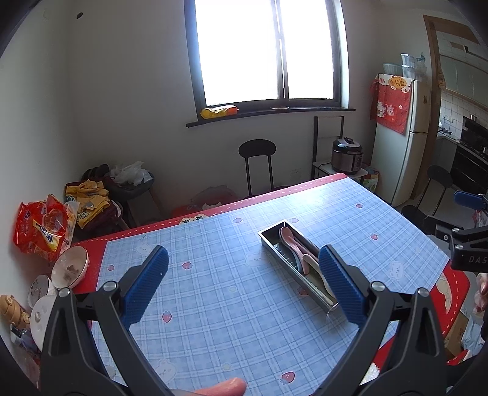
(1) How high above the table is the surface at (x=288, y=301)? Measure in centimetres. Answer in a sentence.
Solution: Measured up from the table, the surface at (x=288, y=301) is at 0.0 centimetres.
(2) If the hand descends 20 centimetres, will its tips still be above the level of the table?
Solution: Yes
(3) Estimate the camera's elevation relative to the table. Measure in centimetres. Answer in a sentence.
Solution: The camera is 40.6 centimetres above the table.
